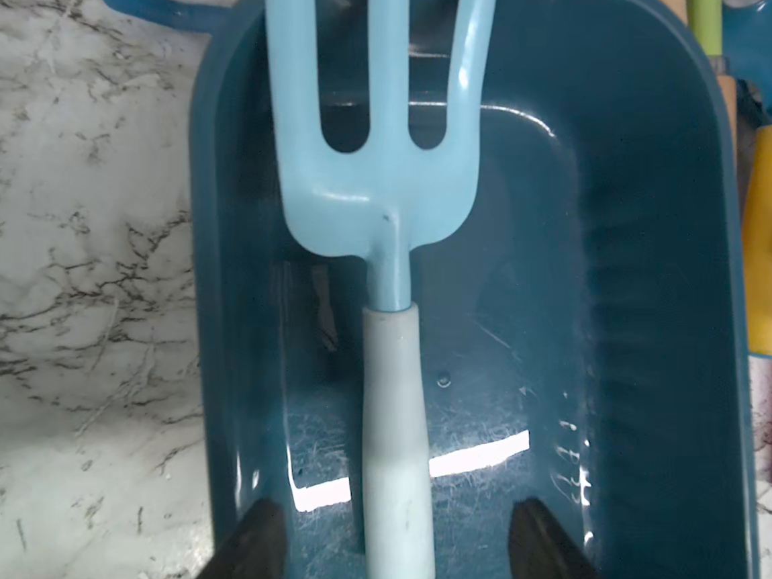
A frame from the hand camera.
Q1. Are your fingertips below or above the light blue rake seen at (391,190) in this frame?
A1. In the frame, the fingertips are below the light blue rake seen at (391,190).

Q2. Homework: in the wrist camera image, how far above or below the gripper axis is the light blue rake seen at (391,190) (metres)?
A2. Estimate: 0.050 m up.

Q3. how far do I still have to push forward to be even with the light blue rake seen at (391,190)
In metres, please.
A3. Close to 0.056 m.

